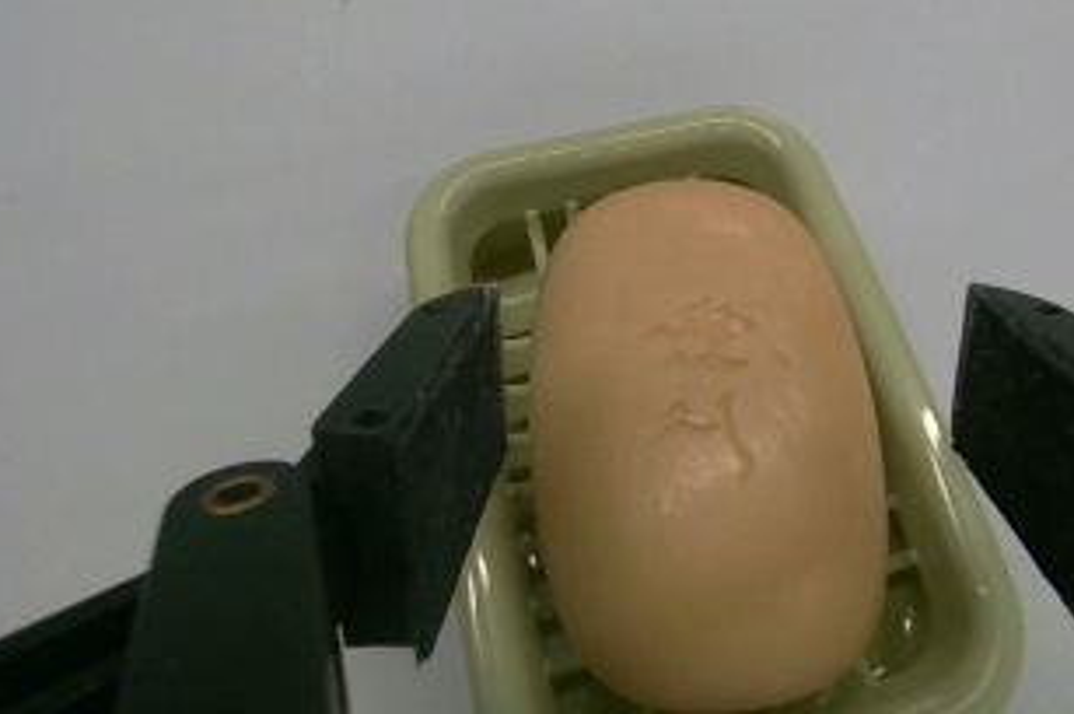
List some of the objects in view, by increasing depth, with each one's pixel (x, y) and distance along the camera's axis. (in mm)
- orange soap bar: [708, 446]; 108 mm
- green plastic soap dish: [949, 635]; 120 mm

